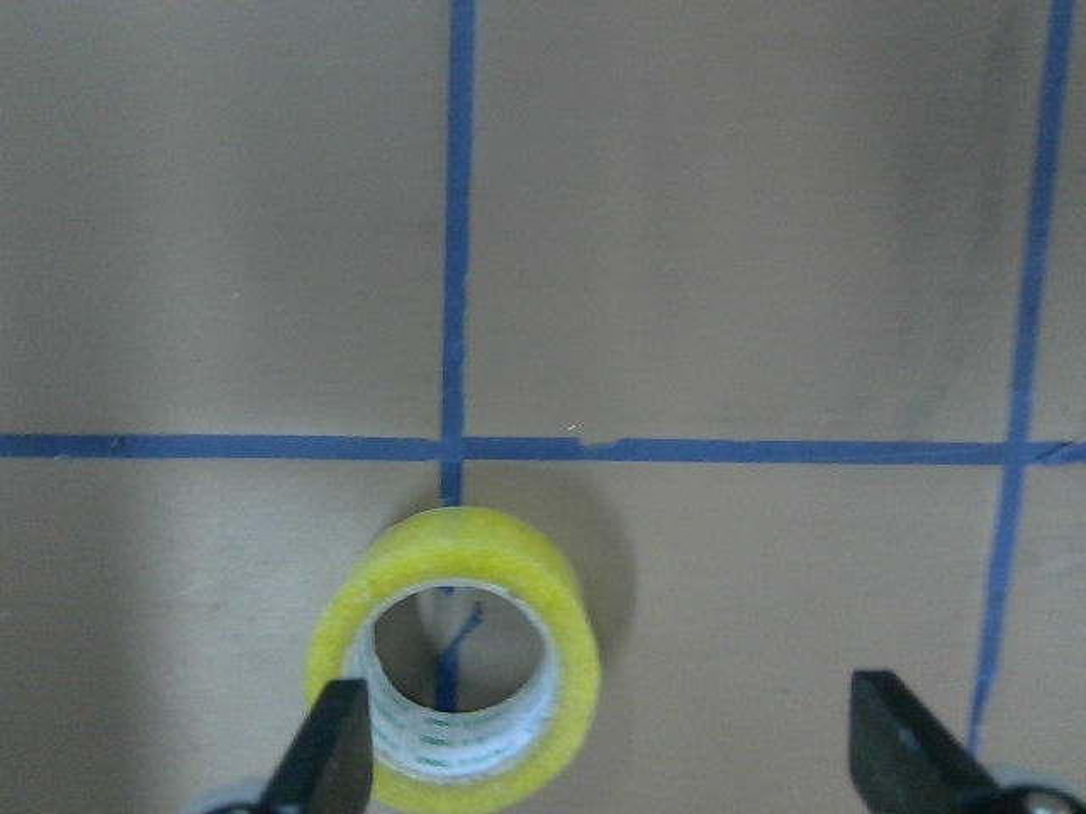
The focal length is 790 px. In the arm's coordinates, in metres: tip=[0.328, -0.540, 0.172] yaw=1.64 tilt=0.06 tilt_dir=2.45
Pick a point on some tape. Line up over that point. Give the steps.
Tape: at (477, 762)
Where the gripper would land: (559, 521)
Offset right in the image ≈ -0.035 m
Offset up in the image ≈ -0.090 m
Image right, in the arm's axes = (cos(yaw), sin(yaw)) = (cos(1.64), sin(1.64)) = (-0.069, 0.998)
Image up, in the arm's axes = (-sin(yaw), cos(yaw)) = (-0.998, -0.069)
Move = offset right × image right + offset up × image up = -0.035 × (-0.069, 0.998) + (-0.090) × (-0.998, -0.069) = (0.092, -0.029) m
Goal = tip + move = (0.328, -0.540) + (0.092, -0.029) = (0.420, -0.569) m
Distance to move = √(0.092² + (-0.029)²) = 0.096 m
Lined up already (within 0.02 m)? 0.096 ≥ 0.02, so no
